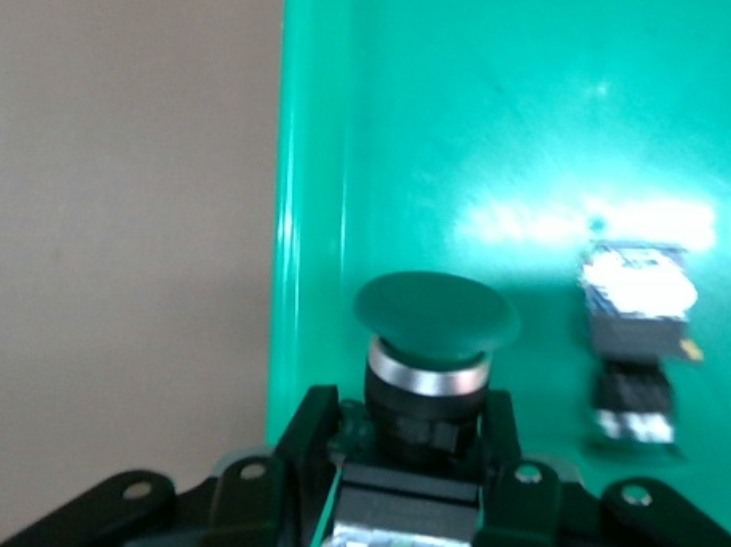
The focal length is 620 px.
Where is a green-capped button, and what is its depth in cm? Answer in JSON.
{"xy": [434, 351], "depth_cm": 13.6}
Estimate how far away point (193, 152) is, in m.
0.28
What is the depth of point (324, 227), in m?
0.25
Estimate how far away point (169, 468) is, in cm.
26.7
